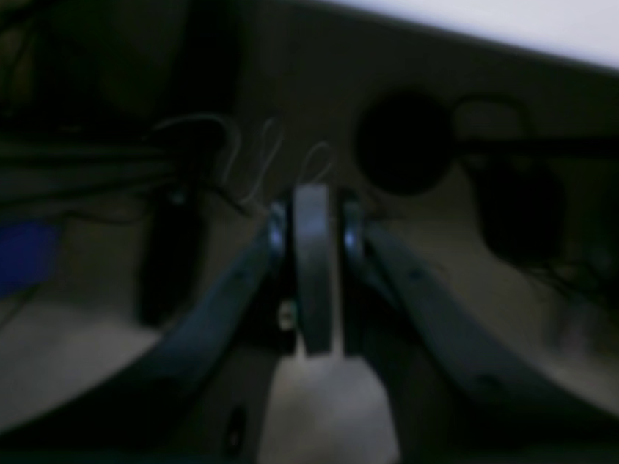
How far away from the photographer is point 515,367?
5.8 cm

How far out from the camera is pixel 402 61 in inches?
14.29

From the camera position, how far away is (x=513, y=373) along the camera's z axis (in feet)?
0.186

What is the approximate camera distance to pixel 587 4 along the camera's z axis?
0.524 feet

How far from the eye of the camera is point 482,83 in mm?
360

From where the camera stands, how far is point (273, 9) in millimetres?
363
